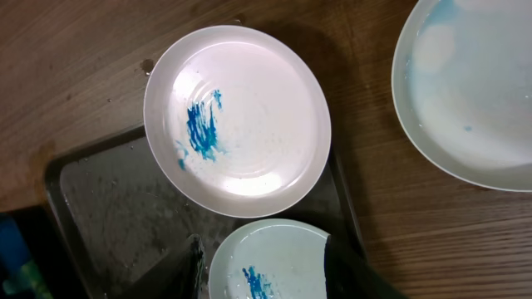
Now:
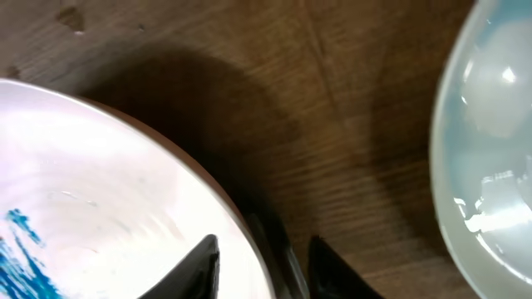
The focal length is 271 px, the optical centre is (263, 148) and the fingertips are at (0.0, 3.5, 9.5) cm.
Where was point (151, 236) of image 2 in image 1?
[272, 116]
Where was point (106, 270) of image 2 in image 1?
[245, 130]
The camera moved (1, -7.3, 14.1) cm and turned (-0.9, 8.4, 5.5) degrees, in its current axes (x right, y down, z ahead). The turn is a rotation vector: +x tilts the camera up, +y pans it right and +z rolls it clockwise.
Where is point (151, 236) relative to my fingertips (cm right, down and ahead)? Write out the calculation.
Match in image 1: (272, 116)
Lens distortion: small
Corrected for the turn = (272, 116) rotated by (0.9, -8.4, -5.5) degrees = (229, 113)
Disparity in y = 113 - 236 = -123 px
Pixels from centre = 113 - 148 = -35 px
Depth = (focal length * move down - pixels from centre * move ahead) / disparity = (271 * (-7.3) - (-35) * 14.1) / (-123) = (-1978.3 - (-493.5)) / (-123) = -1484.8 / (-123) = 12.1 cm
Right of the camera = (x - centre x) * depth / focal length = (151 - 263) * 12.1 / 271 = -5.0 cm
Down from the camera = (y - centre y) * depth / focal length = (236 - 148) * 12.1 / 271 = 3.9 cm
From the fingertips = (right, down, depth) - fingertips = (-5.0, 3.9, 12.1) - (0.0, 3.5, 9.5) = (-5.0, 0.4, 2.6) cm
If I closed now, would that point be between the fingertips? no
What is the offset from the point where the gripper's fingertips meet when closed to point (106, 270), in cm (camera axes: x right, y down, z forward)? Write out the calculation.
Match in image 1: (245, 130)
Lens distortion: small
Corrected for the turn = (245, 130) rotated by (0.9, -8.4, -5.5) degrees = (203, 129)
Disparity in y = 129 - 270 = -141 px
Pixels from centre = 129 - 148 = -19 px
Depth = (focal length * move down - pixels from centre * move ahead) / disparity = (271 * (-7.3) - (-19) * 14.1) / (-141) = (-1978.3 - (-267.9)) / (-141) = -1710.4 / (-141) = 12.1 cm
Right of the camera = (x - centre x) * depth / focal length = (106 - 263) * 12.1 / 271 = -7.0 cm
Down from the camera = (y - centre y) * depth / focal length = (270 - 148) * 12.1 / 271 = 5.4 cm
From the fingertips = (right, down, depth) - fingertips = (-7.0, 5.4, 12.1) - (0.0, 3.5, 9.5) = (-7.0, 1.9, 2.6) cm
If I closed now, would that point be between the fingertips? no
